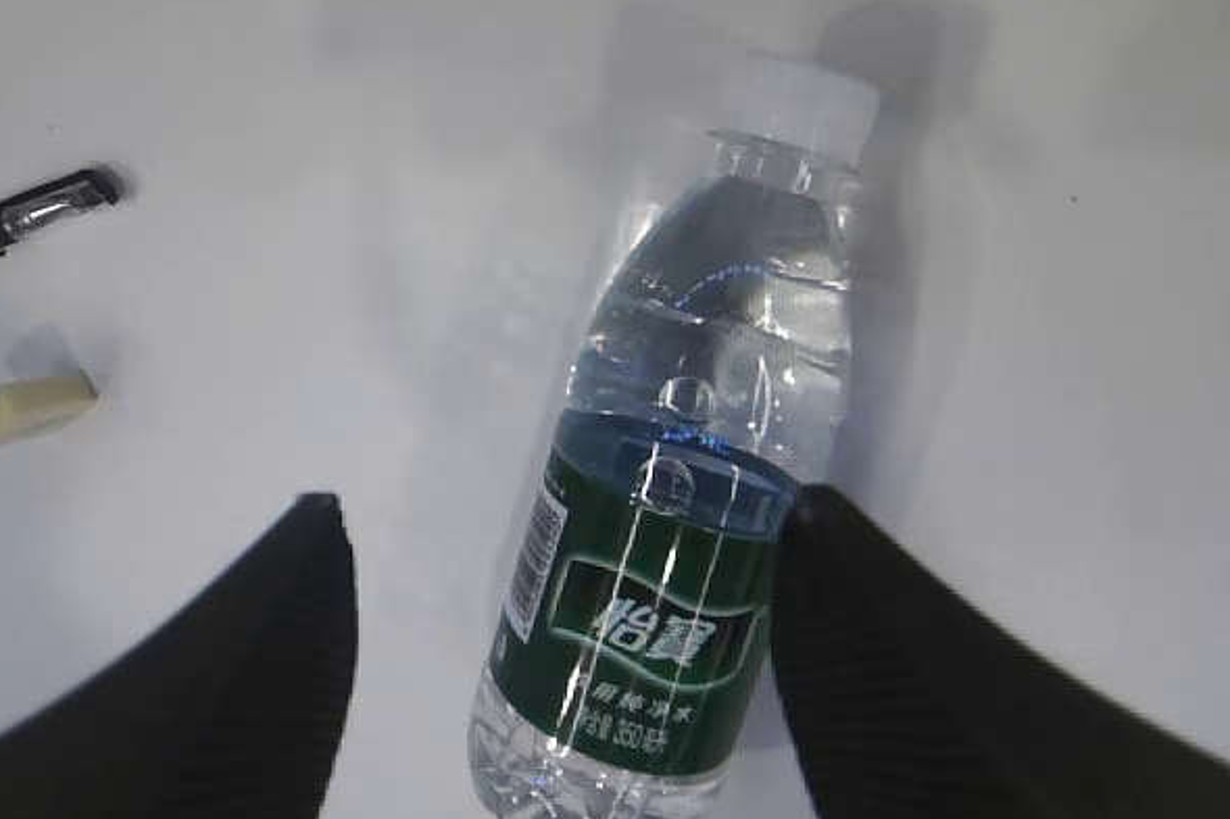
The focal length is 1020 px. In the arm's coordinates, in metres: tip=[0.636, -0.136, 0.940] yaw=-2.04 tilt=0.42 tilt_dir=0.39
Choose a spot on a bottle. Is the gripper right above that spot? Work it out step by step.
Bottle: pixel (699, 511)
Spot straight below the gripper: (690, 361)
Gap right in the image: about 0.003 m
Gap up in the image: about -0.029 m
Image right, in the arm's axes = (cos(yaw), sin(yaw)) = (cos(-2.04), sin(-2.04)) = (-0.452, -0.892)
Image up, in the arm's axes = (-sin(yaw), cos(yaw)) = (0.892, -0.452)
Move = gap right * image right + gap up * image up = 0.003 * (-0.452, -0.892) + (-0.029) * (0.892, -0.452) = (-0.027, 0.010) m
Goal = tip + move = (0.636, -0.136) + (-0.027, 0.010) = (0.609, -0.126) m
Distance to move = sqrt((-0.027)^2 + 0.010^2) = 0.029 m
Lined up (within 0.02 m)? 0.029 >= 0.02, so no
